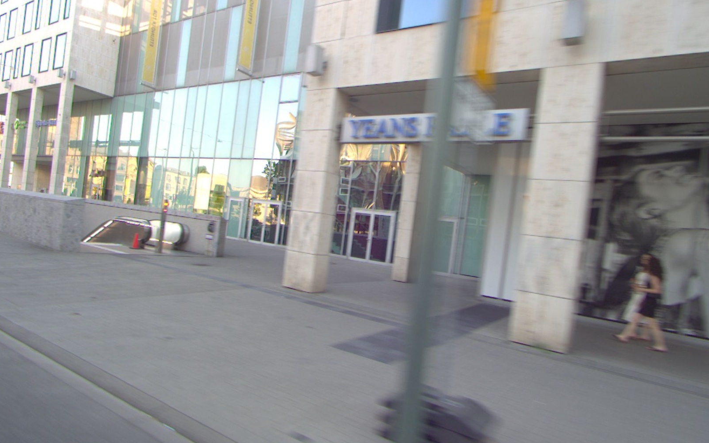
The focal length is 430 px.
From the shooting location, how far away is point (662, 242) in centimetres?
853

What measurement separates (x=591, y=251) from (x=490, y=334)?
3.65 meters

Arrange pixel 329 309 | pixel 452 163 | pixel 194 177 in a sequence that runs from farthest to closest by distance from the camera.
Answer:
pixel 194 177 > pixel 329 309 > pixel 452 163

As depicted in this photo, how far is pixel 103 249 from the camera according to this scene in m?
13.9

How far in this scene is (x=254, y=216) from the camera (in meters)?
25.0

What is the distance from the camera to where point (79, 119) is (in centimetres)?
3761

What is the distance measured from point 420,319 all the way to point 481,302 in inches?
127

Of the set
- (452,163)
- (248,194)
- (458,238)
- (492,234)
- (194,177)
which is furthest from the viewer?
(194,177)

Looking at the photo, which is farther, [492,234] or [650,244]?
[492,234]

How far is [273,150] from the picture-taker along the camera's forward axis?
2424 cm

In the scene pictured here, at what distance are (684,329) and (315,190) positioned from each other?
774 centimetres

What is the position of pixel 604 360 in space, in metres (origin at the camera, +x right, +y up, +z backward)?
(3.68, -1.98, -6.27)

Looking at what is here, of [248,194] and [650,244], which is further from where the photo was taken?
[248,194]

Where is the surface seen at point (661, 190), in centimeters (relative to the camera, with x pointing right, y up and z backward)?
(614, 60, -861)

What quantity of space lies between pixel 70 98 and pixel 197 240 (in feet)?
77.5

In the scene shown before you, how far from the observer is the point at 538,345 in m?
6.56

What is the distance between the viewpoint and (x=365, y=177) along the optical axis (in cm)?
6765

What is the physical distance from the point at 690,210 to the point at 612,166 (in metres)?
1.62

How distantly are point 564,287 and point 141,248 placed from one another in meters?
13.8

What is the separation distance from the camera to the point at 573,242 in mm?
6462

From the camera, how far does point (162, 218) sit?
17.5 m

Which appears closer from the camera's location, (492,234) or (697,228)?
(697,228)

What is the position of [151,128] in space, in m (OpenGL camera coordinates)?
(-14.36, 6.33, -31.28)
